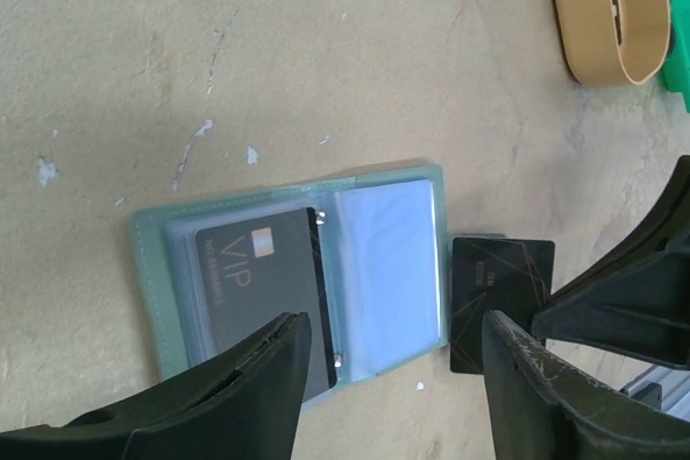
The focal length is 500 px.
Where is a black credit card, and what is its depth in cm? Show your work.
Location: (257, 252)
Edges: (209, 320), (326, 300)
Size in pixels = √((326 − 209)² + (320 − 300)²) = 119 px
Physical size ≈ 5.1 cm
Distance = focal length × physical size / size in pixels = 500 × 5.1 / 119 = 21.4 cm
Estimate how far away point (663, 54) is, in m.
0.391
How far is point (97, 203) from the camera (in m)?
0.170
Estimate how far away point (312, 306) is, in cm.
22.0
